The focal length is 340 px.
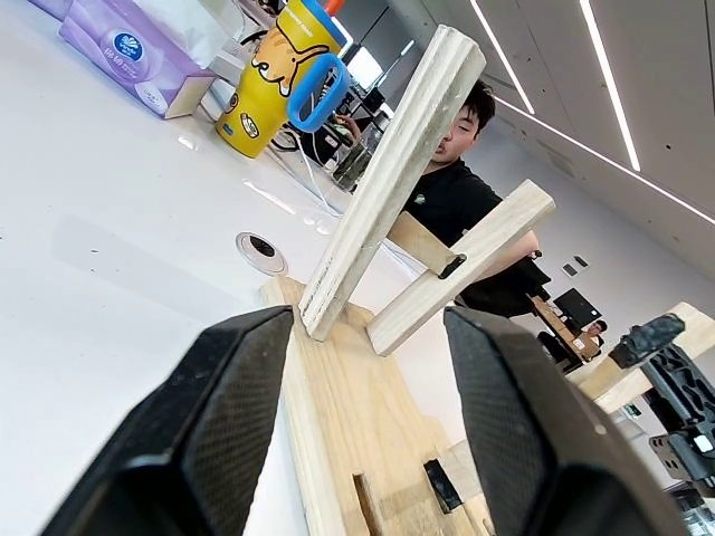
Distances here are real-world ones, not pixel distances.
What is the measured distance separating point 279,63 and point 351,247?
13.61 inches

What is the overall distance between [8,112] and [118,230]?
11.0 cm

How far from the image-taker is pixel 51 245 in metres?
0.183

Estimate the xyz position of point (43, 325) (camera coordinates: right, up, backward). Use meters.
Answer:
(-0.147, -0.015, -0.154)

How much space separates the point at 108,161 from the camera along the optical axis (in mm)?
264

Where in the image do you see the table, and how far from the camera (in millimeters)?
(112,169), 261 millimeters

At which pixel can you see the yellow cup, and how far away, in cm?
(263, 91), 44.0 cm

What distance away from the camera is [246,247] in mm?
316

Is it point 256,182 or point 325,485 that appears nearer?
point 325,485

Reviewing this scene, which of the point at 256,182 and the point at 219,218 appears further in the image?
the point at 256,182

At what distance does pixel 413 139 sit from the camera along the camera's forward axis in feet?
0.641

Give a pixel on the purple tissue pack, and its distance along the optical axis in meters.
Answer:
[129,50], 0.344 meters

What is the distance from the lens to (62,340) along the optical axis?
0.156 metres

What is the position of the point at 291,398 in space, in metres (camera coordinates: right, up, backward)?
(-0.047, -0.067, -0.214)

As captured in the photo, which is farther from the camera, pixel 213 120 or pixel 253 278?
pixel 213 120

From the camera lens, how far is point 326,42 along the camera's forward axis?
1.380 ft

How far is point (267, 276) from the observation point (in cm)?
31.8

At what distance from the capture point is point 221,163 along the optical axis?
0.413 metres

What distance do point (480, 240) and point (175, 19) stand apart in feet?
1.331

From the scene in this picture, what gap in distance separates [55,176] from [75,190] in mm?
13
